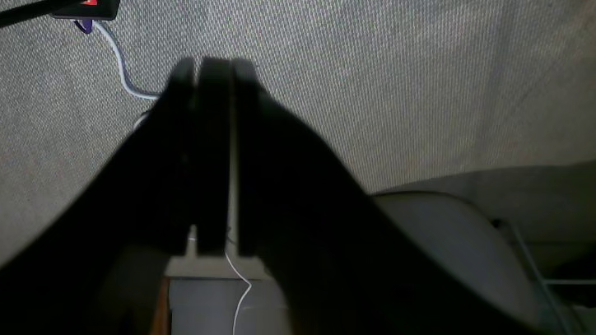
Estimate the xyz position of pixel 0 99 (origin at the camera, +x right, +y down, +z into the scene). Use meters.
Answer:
(-0.413, -0.094, 0.565)

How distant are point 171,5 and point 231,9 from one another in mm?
73

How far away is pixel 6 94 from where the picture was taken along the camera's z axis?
56.2 cm

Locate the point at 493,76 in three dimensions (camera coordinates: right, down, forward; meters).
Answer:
(0.277, -0.133, 0.698)

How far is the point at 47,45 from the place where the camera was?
0.516 meters

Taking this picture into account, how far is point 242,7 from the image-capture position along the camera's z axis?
1.743ft

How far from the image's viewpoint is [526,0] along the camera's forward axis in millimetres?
597

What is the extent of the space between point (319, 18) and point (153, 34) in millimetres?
209

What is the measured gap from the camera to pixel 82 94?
58.6 cm

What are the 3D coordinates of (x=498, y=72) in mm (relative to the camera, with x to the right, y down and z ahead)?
(281, -139, 691)

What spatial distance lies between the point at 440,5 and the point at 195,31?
0.999 ft

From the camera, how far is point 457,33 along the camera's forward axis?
621mm

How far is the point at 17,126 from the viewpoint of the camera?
60.7 centimetres

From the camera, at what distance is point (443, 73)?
676 millimetres

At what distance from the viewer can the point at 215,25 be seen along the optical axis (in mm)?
543
